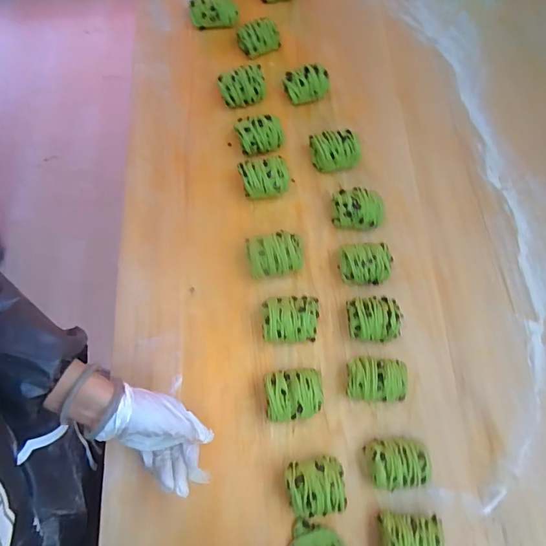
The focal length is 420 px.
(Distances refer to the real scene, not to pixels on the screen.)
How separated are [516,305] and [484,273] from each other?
0.060m

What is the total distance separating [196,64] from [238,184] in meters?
0.253

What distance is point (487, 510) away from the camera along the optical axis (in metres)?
0.497

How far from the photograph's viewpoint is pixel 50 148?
5.602 feet

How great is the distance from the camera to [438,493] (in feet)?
1.645

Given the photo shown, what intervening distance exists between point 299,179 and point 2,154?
5.318 feet

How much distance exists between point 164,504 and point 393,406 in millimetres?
303

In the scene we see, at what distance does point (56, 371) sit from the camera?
36.9 centimetres

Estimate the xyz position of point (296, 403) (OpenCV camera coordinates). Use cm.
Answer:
(2.8, 15.3, 49.0)

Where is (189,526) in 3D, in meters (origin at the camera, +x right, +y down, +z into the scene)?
(-0.096, 0.294, 0.482)

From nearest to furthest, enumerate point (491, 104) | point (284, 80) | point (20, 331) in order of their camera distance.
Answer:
1. point (20, 331)
2. point (284, 80)
3. point (491, 104)

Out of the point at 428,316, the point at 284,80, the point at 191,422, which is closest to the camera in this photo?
the point at 191,422

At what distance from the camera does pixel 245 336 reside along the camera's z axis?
0.554 meters

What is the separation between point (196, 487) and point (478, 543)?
1.102 feet

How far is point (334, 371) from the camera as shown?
540 millimetres

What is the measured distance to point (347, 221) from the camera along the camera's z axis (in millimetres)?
591

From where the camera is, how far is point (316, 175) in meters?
0.643

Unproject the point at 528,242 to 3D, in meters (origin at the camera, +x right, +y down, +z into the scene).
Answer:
(0.380, -0.045, 0.618)

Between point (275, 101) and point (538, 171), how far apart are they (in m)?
0.437

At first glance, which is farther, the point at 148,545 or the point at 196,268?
the point at 196,268

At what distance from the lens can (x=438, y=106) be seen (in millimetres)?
711

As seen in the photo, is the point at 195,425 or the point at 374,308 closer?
the point at 195,425

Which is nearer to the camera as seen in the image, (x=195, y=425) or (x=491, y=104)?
(x=195, y=425)
